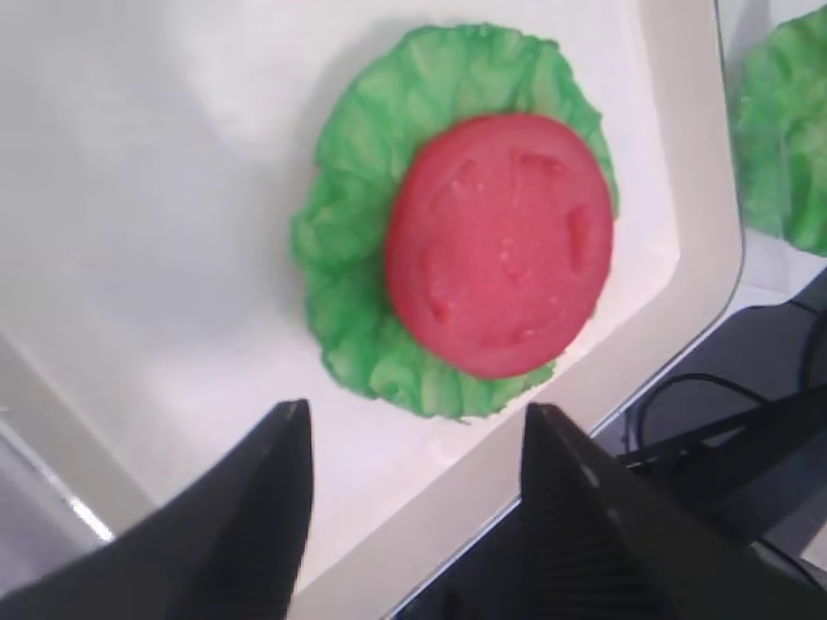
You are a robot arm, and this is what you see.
Question: How much higher or lower than the tool line is the tomato slice, as seen by the wrist camera?
Answer: 1.2 centimeters up.

Question: How far should the end effector advance along its axis to be level with the tomato slice?
A. 3.6 centimeters B. 6.8 centimeters C. 1.9 centimeters D. 12.9 centimeters
Answer: B.

Question: Is the tomato slice positioned to the left or right of the gripper in this frame?
A. left B. right
Answer: B.

